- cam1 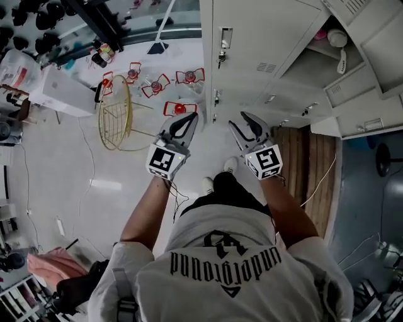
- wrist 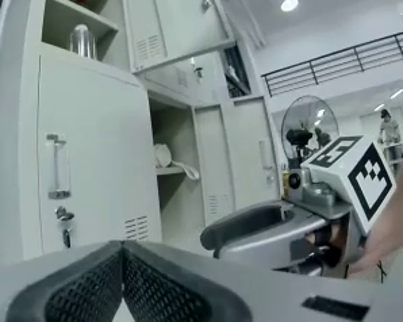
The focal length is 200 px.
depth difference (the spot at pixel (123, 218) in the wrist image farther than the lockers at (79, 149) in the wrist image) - 3 in
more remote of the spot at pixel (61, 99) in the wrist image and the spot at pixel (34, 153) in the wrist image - the spot at pixel (61, 99) in the wrist image
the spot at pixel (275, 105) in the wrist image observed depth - 255 in
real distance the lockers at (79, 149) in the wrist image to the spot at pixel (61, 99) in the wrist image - 4 in
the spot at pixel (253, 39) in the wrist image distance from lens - 240 in
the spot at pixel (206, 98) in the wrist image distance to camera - 34 in
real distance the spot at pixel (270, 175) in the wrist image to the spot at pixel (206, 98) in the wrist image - 16 in
